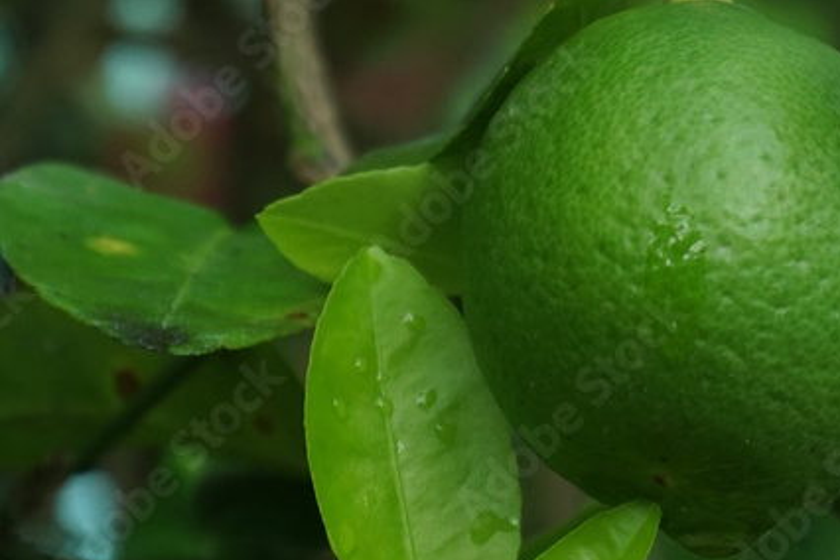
- the wet leaf with water droplets located at (409, 460)–the unripe lemon located at (708, 269) distance: 43 mm
